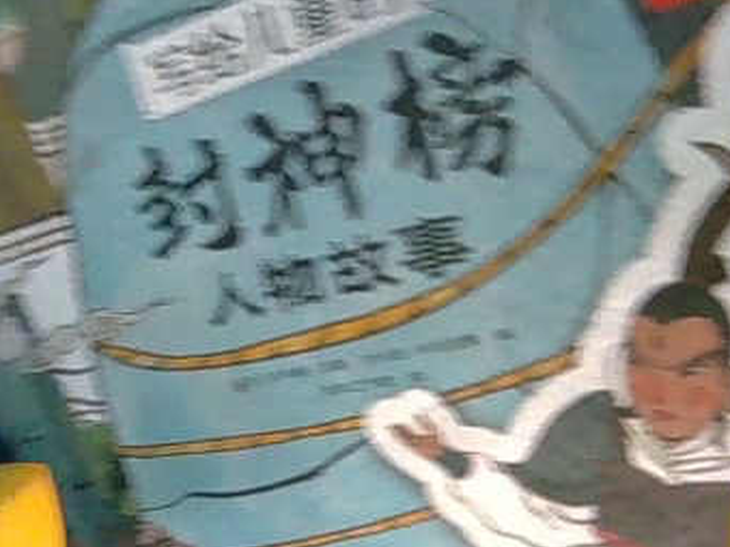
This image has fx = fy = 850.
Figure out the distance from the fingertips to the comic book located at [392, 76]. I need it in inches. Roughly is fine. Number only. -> 3
